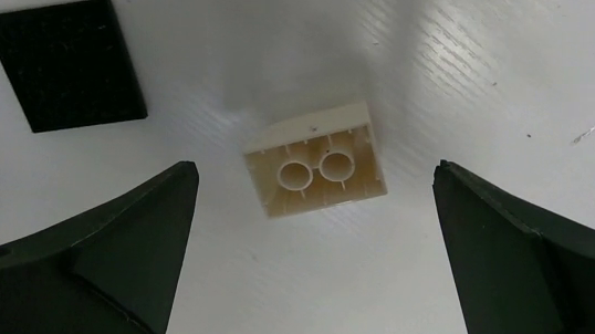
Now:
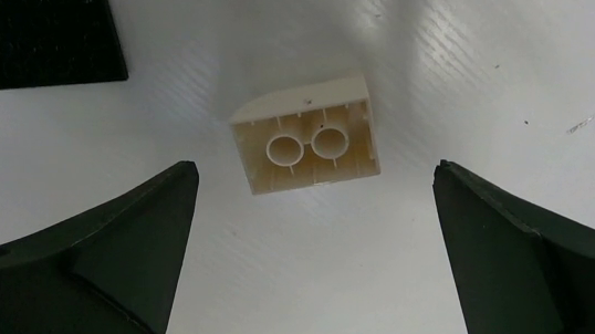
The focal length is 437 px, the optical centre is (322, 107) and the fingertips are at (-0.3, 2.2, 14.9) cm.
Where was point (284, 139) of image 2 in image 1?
[293, 165]
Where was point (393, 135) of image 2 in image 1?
[397, 154]
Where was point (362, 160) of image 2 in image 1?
[369, 182]
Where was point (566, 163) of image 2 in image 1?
[573, 173]
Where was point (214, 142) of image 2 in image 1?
[229, 171]
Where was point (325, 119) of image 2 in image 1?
[331, 145]
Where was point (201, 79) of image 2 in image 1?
[215, 112]
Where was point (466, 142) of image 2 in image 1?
[468, 155]
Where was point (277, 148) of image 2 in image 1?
[287, 174]
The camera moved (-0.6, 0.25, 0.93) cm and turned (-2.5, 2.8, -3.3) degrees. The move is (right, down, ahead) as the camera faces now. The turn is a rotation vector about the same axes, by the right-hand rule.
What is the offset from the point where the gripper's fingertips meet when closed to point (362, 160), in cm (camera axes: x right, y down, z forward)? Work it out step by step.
Match in image 1: (369, 182)
Lens distortion: small
Corrected for the turn = (369, 182) rotated by (2.5, -2.8, 3.3) degrees = (343, 164)
Shift in x = 343 - 362 = -19 px
Pixels from centre = 343 - 322 = 21 px
Depth = (focal length * move right - pixels from centre * move ahead) / shift = (437 * (-0.6) - 21 * 0.93) / (-19) = (-262.2 - 19.53) / (-19) = -281.73 / (-19) = 14.8 cm
Right of the camera = (x - centre x) * depth / focal length = (362 - 322) * 14.8 / 437 = 1.4 cm
Down from the camera = (y - centre y) * depth / focal length = (160 - 107) * 14.8 / 437 = 1.8 cm
Offset = (right, down, depth) - fingertips = (1.4, 1.8, 14.8) - (-0.3, 2.2, 14.9) = (1.7, -0.4, -0.1) cm
Would closing now pinch that exact spot? yes
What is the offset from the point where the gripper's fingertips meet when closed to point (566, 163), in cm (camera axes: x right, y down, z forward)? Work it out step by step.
Match in image 1: (573, 173)
Lens distortion: small
Corrected for the turn = (573, 173) rotated by (2.5, -2.8, 3.3) degrees = (540, 165)
Shift in x = 540 - 566 = -26 px
Pixels from centre = 540 - 322 = 218 px
Depth = (focal length * move right - pixels from centre * move ahead) / shift = (437 * (-0.6) - 218 * 0.93) / (-26) = (-262.2 - 202.74) / (-26) = -464.94 / (-26) = 17.9 cm
Right of the camera = (x - centre x) * depth / focal length = (566 - 322) * 17.9 / 437 = 10.0 cm
Down from the camera = (y - centre y) * depth / focal length = (163 - 107) * 17.9 / 437 = 2.3 cm
Offset = (right, down, depth) - fingertips = (10.0, 2.3, 17.9) - (-0.3, 2.2, 14.9) = (10.3, 0.1, 3.0) cm
Would closing now pinch that exact spot? no
